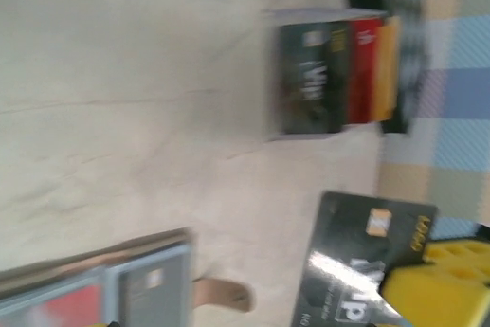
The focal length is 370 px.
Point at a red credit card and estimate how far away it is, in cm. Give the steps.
Pixel: (364, 28)
Edge pixels: (362, 123), (366, 18)
Span in the image = √((366 − 362)² + (123 − 18)²) = 105 px
Real span ≈ 9.0 cm
Distance = focal length × real span ÷ span in the image = 370 × 9.0 ÷ 105 = 31.7 cm
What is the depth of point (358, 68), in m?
0.328
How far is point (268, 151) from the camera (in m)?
0.337
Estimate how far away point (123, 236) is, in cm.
21.7
